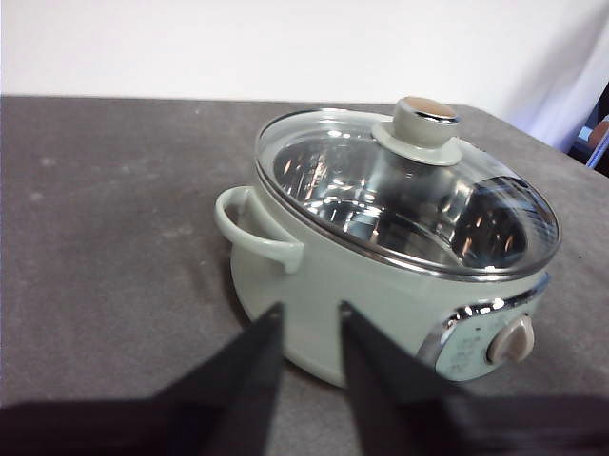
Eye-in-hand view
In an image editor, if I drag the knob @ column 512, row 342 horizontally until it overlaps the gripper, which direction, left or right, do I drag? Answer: left
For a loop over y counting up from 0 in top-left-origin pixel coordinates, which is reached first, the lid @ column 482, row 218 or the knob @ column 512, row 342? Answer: the lid
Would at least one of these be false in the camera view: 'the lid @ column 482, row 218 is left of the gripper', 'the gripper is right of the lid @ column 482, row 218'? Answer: yes
